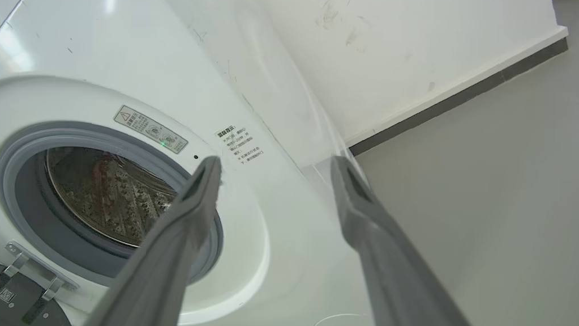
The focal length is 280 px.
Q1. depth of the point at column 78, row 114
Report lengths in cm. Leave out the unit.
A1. 30.3

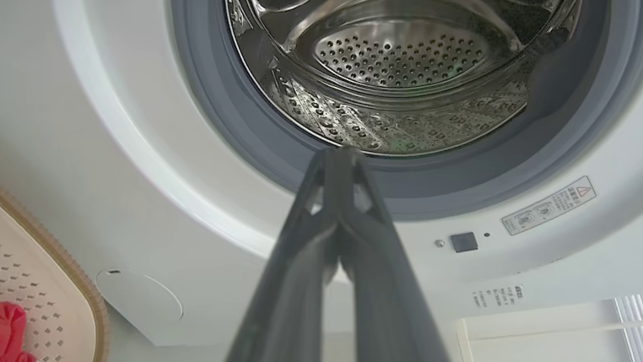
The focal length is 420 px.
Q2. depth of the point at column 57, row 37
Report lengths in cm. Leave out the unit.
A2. 32.3

